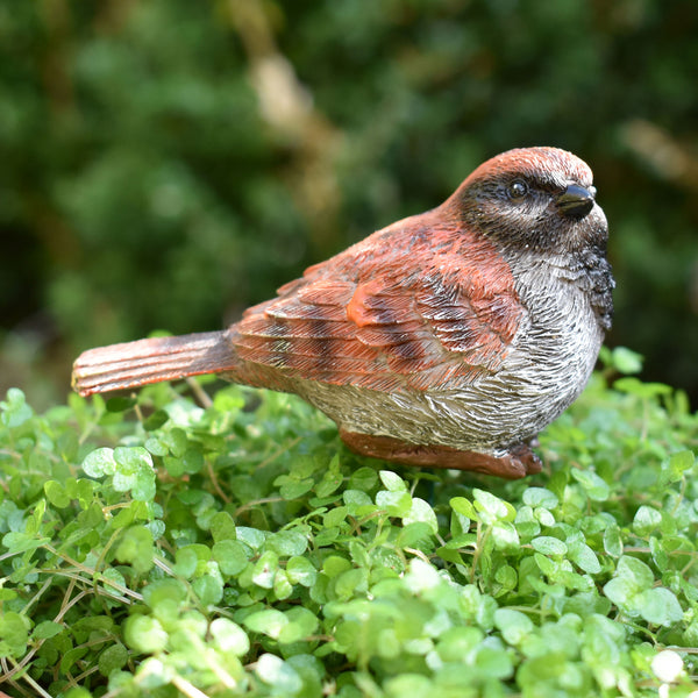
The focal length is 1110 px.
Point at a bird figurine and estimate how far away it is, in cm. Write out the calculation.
Position in the image: (427, 325)
Opposite edges: (83, 394), (609, 273)
Span in pixels = √((609 − 83)² + (394 − 273)²) = 540 px
Actual span ≈ 12.1 cm
Distance from the camera = focal length × actual span ÷ span in pixels = 1110 × 12.1 ÷ 540 = 24.9 cm
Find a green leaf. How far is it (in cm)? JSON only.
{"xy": [136, 548], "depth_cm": 20.9}
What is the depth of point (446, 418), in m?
0.246
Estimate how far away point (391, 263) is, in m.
0.249
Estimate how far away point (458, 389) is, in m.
0.242
